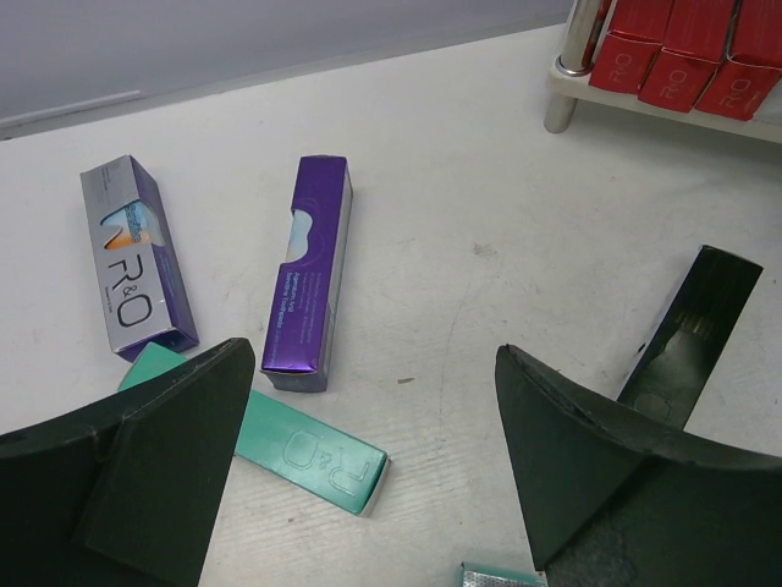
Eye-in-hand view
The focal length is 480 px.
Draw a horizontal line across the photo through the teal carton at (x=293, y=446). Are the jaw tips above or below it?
above

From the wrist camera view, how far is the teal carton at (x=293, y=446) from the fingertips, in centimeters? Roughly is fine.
about 17 cm

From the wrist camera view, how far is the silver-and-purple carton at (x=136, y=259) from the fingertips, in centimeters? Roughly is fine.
about 30 cm

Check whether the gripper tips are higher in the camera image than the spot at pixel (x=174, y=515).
yes

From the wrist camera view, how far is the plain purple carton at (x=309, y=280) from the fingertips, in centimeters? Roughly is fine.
about 21 cm

